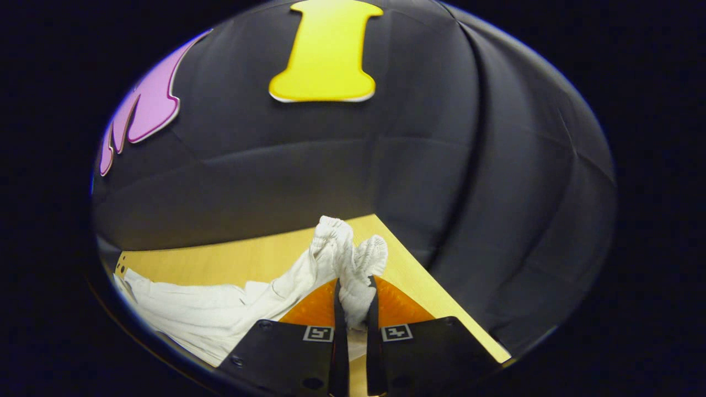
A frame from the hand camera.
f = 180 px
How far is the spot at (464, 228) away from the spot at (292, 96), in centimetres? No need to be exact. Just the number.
49
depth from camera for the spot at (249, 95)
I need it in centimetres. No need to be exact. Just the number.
18
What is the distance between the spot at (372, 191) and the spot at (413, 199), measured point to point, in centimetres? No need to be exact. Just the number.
11
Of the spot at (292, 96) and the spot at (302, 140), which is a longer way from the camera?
spot at (302, 140)
